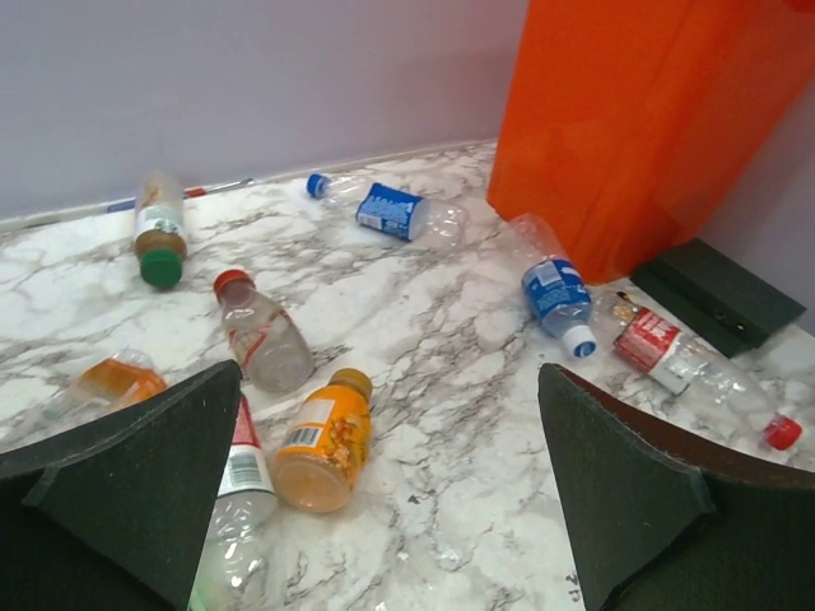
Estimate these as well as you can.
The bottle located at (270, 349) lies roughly 29.7 cm from the fingertips.
